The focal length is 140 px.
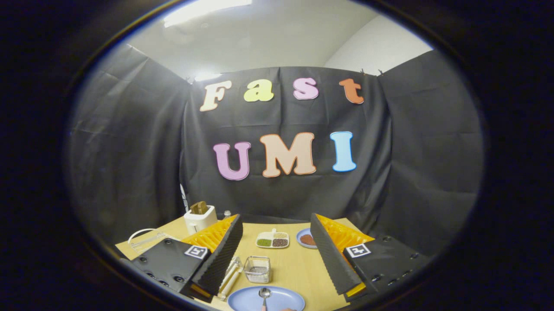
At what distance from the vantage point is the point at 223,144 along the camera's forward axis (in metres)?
1.009

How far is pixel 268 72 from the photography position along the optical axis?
3.428 feet

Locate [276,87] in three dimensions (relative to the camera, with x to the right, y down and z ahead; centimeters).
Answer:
(-2.3, -69.8, 101.4)

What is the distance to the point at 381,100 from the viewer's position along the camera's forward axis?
90.7 cm

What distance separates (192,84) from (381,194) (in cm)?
216.6

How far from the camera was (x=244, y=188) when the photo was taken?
0.964 metres

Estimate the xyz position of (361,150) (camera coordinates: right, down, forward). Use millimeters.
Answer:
(594, -85, 904)

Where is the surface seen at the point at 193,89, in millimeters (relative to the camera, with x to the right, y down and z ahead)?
(-917, -877, 1114)

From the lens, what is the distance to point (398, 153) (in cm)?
80.3

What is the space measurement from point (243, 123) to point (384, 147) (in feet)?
3.628

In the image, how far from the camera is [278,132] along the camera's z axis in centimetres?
96.9

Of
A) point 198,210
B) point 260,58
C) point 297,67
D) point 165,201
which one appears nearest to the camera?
point 198,210

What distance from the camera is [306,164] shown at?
92.0cm

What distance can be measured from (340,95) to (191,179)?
4.854ft

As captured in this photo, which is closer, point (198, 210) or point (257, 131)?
point (198, 210)

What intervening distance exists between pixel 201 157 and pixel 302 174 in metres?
0.798

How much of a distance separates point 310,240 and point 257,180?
57.0cm

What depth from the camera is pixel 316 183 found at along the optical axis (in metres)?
0.901

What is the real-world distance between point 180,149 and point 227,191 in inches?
26.07

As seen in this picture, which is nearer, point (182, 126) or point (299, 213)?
point (299, 213)

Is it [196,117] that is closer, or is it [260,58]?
[196,117]

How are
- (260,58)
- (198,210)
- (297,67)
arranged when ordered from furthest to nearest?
1. (260,58)
2. (297,67)
3. (198,210)

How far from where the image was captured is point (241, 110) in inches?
40.26
